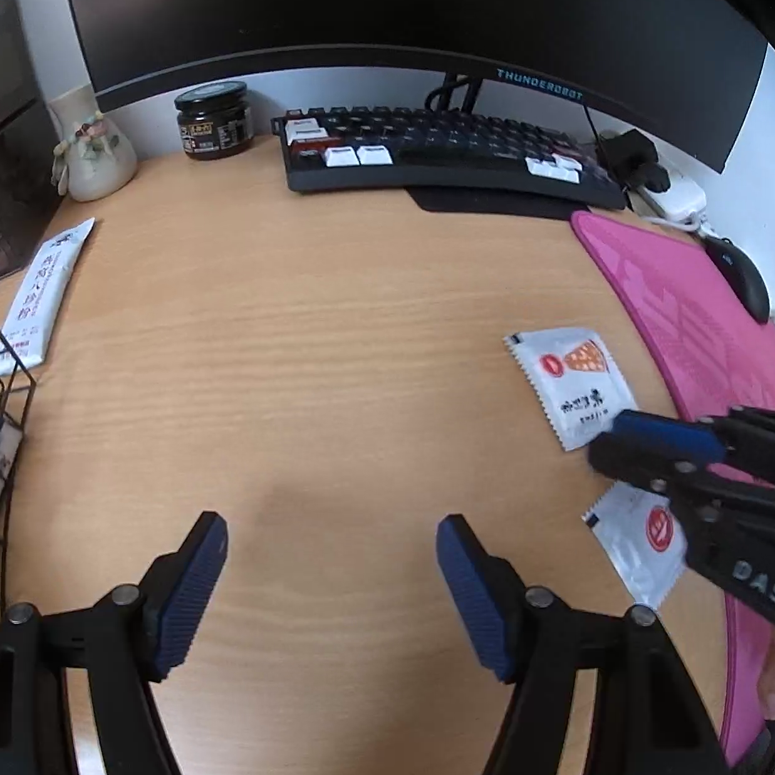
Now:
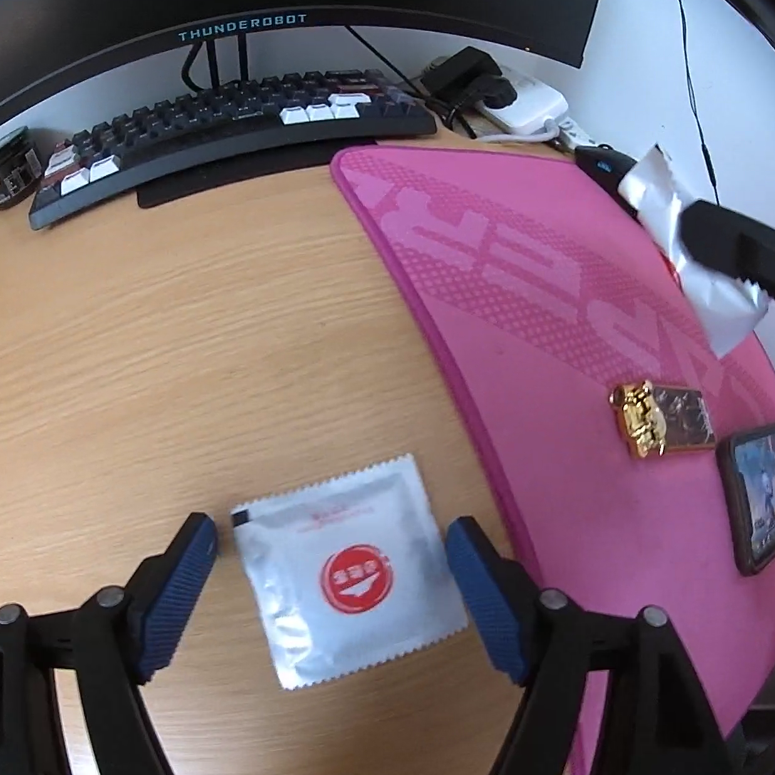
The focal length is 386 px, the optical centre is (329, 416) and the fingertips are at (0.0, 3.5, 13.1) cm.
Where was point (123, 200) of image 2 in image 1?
[391, 194]
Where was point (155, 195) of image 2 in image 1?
[431, 202]
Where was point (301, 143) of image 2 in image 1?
[543, 194]
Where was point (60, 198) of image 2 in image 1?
[324, 169]
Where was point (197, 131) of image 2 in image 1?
[459, 153]
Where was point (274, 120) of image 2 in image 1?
[521, 166]
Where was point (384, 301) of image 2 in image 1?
[640, 352]
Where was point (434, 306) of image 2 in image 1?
[670, 365]
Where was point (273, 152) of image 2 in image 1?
[523, 195]
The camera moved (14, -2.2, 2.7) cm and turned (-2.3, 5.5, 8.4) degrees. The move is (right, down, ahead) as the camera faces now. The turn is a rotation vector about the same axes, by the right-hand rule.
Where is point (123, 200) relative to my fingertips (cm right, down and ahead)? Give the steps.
Same point in image 1: (391, 194)
Lens distortion: too large to triangulate
Depth by eye ≈ 20.6 cm
Right of the camera ≈ -14.1 cm
Down from the camera ≈ -14.9 cm
From the fingertips = (right, down, depth) − fingertips = (-14.1, -14.9, 20.6) − (0.0, 3.5, 13.1) = (-14.1, -18.4, 7.5) cm
Between the fingers? no
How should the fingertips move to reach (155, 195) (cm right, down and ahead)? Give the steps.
Same point in image 1: (431, 202)
Lens distortion: too large to triangulate
Depth by eye ≈ 20.2 cm
Right of the camera ≈ -11.3 cm
Down from the camera ≈ -14.4 cm
From the fingertips = (right, down, depth) − fingertips = (-11.3, -14.4, 20.2) − (0.0, 3.5, 13.1) = (-11.3, -17.9, 7.1) cm
Between the fingers? no
